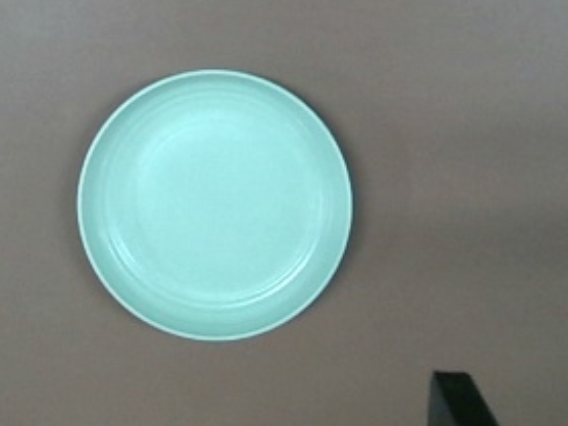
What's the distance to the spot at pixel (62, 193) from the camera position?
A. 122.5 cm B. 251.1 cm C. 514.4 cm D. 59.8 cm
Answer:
D.
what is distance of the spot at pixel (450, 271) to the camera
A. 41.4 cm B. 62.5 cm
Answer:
B.
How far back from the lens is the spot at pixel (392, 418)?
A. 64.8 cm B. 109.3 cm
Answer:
A.
